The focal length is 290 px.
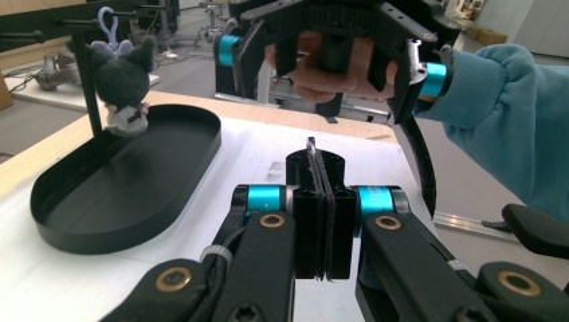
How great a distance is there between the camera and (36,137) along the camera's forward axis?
154.4cm

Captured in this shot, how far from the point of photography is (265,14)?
16.2 cm

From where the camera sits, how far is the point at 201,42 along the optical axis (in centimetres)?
342.5

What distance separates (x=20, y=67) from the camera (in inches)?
86.66

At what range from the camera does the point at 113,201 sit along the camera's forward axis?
1.110 feet

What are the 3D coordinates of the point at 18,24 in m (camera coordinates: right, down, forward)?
(-0.220, -0.112, 0.239)

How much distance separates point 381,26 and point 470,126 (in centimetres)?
18.8

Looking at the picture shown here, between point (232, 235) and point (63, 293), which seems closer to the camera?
point (232, 235)

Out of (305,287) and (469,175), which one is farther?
(469,175)

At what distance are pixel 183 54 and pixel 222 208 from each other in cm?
302.7

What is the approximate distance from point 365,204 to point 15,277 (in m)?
0.323

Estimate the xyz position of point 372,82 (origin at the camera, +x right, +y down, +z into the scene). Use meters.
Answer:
(0.068, -0.061, 0.225)

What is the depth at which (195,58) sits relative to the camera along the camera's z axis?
2.925 metres

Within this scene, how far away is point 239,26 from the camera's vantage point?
0.163m

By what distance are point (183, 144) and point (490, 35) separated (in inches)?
178.11

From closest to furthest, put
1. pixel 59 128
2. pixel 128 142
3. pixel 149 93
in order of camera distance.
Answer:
pixel 128 142 → pixel 149 93 → pixel 59 128

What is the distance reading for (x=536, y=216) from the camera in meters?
0.398
